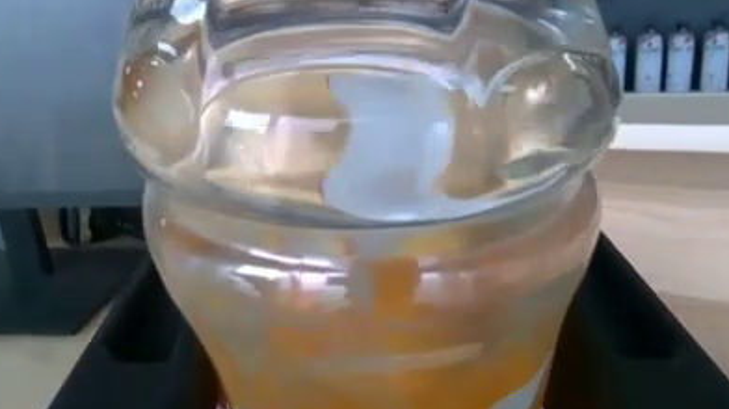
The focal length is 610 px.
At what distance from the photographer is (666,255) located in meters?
0.565

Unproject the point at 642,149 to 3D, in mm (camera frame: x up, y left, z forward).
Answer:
(45, -226, 512)

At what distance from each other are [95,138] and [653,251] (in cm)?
53.1

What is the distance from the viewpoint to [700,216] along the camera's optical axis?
54.4 cm

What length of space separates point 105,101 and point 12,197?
0.145 meters

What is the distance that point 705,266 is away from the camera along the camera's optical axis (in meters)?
0.555

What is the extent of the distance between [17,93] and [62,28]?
79mm

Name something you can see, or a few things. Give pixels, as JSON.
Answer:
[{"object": "bottle", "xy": [367, 238]}]

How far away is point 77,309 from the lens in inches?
22.64

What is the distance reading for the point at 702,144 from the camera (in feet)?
1.625

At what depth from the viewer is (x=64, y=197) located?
1.908 ft

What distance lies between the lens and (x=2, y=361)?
515 mm

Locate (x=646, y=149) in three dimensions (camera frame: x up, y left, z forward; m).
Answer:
(0.045, -0.228, 0.511)

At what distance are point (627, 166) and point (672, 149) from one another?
0.157 feet

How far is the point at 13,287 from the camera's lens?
627 mm
